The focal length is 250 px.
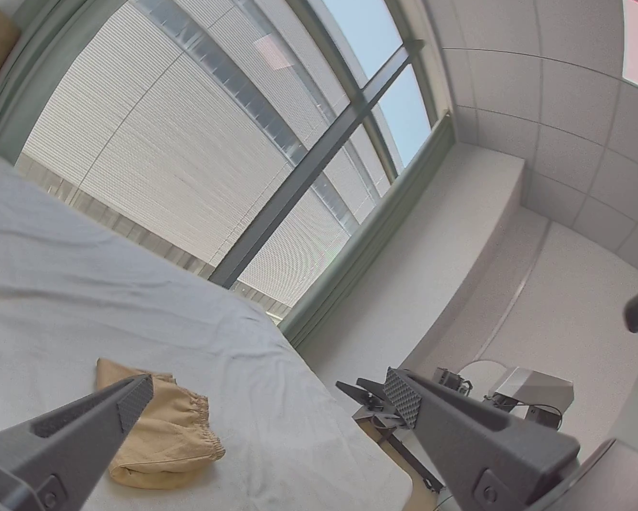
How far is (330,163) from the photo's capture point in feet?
5.650

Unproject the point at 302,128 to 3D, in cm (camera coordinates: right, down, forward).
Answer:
(-8.1, -83.6, 154.3)

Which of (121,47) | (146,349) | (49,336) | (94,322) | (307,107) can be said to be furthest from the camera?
(307,107)

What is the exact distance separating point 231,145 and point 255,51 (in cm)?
55.3

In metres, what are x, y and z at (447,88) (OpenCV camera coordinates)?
(1.299, -1.548, 2.044)

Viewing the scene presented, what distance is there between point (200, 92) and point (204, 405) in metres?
1.340

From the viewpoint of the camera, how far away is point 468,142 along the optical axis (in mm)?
2508

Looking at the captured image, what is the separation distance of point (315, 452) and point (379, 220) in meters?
1.850

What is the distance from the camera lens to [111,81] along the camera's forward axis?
0.710 meters

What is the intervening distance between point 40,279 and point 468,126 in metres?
3.307

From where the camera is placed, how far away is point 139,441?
0.283 metres

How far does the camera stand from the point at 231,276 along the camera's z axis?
1539mm

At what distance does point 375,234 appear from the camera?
2.254m

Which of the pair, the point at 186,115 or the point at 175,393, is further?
the point at 186,115

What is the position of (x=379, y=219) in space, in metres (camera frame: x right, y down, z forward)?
(0.531, -0.307, 2.191)

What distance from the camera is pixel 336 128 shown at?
1665 mm

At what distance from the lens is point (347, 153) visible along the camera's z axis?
179.9 centimetres

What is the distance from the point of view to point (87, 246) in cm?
63.1

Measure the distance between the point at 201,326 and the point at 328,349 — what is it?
5.130ft

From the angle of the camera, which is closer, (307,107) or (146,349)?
(146,349)

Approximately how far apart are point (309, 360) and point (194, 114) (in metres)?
2.139

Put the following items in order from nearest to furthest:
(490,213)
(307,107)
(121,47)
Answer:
1. (121,47)
2. (307,107)
3. (490,213)
